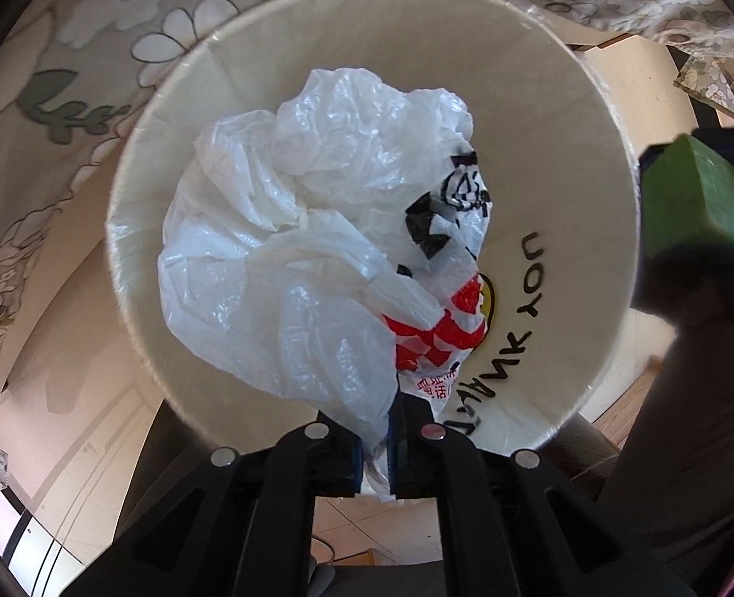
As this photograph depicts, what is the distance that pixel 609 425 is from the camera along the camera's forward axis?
706 millimetres

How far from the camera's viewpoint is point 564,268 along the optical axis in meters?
0.17

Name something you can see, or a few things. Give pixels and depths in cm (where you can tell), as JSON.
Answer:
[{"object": "green block", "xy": [696, 198]}, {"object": "cream round bin", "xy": [563, 118], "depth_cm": 11.9}, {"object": "crumpled white plastic bag", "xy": [296, 247], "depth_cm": 7.4}]

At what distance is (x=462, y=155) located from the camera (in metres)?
0.09

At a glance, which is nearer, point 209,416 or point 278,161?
point 278,161

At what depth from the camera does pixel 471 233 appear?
0.327 ft

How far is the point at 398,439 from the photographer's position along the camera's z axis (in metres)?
0.08

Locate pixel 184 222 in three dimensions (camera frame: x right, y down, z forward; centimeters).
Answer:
(-5.6, -2.3, 7.9)

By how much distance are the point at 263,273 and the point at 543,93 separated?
166 mm

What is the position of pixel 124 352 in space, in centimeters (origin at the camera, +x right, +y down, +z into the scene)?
(-40.0, 8.9, 37.5)

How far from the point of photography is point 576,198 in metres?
0.14

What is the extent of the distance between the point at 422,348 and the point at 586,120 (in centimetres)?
14.6

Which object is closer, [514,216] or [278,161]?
[278,161]

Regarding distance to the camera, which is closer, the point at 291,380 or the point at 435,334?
the point at 291,380

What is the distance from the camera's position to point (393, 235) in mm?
92

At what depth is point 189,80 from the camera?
0.254ft

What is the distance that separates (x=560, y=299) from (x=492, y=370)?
68 mm

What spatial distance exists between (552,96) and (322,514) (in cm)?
73.2
